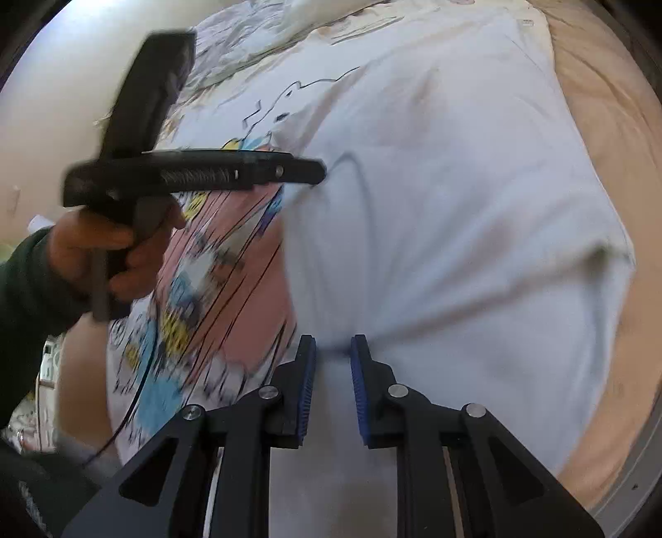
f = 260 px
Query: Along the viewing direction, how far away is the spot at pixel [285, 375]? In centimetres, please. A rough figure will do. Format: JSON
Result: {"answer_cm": 9}
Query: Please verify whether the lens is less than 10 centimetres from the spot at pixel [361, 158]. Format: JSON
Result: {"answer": false}
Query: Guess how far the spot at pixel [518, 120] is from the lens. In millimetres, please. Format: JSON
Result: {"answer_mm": 110}
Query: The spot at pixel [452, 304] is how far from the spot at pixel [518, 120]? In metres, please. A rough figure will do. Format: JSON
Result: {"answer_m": 0.14}
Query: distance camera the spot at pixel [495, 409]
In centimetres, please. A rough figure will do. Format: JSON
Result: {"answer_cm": 8}
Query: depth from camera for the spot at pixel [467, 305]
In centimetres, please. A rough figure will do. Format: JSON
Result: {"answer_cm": 11}
